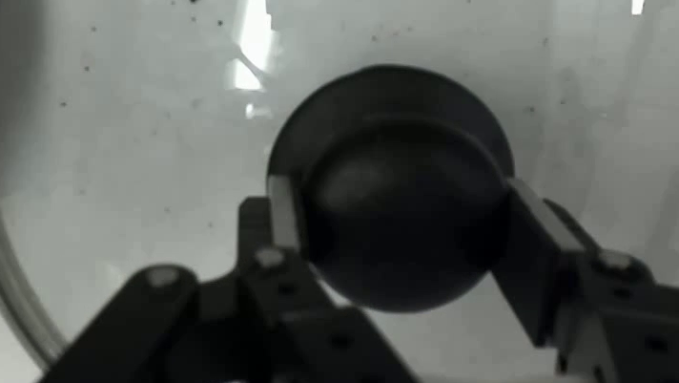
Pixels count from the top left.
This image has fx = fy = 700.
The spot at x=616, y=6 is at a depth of 19.3 centimeters.
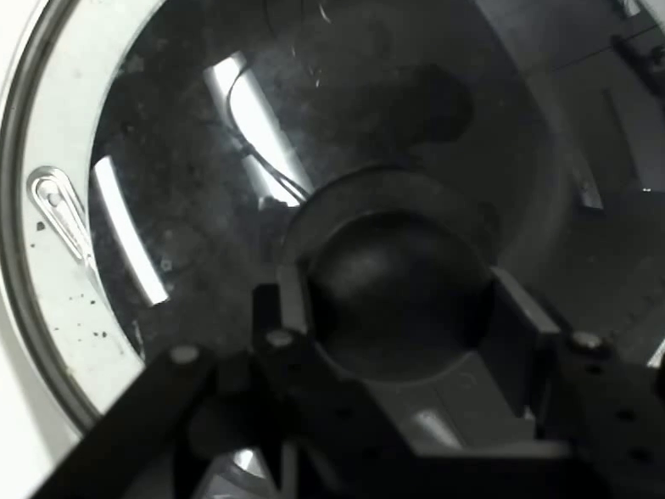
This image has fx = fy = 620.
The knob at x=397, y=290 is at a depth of 15.4 centimeters.
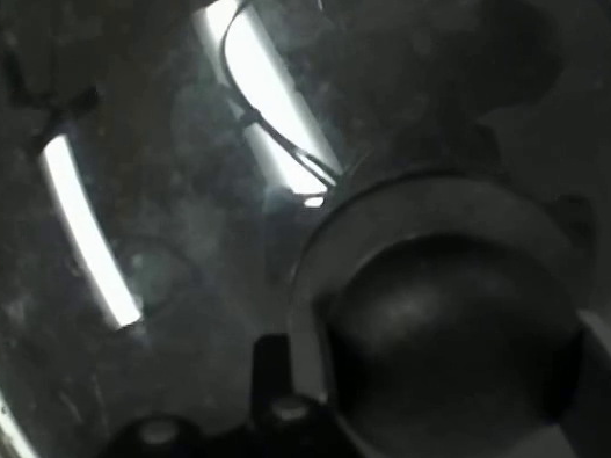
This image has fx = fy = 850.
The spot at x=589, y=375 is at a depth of 14.9 centimeters.
